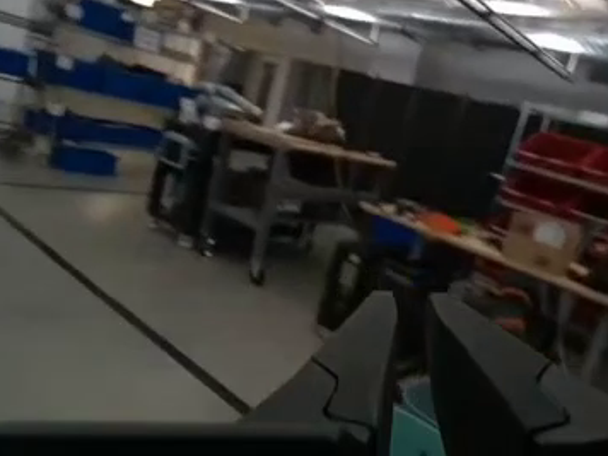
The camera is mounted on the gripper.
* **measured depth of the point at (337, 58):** 5.5 m
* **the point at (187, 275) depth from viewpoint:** 3.7 m
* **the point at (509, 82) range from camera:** 4.9 m
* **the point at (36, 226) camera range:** 3.9 m
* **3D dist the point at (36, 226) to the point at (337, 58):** 3.1 m
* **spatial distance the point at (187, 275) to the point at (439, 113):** 2.5 m
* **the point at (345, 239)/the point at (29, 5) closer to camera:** The point at (345, 239)
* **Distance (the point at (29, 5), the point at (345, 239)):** 3.9 m
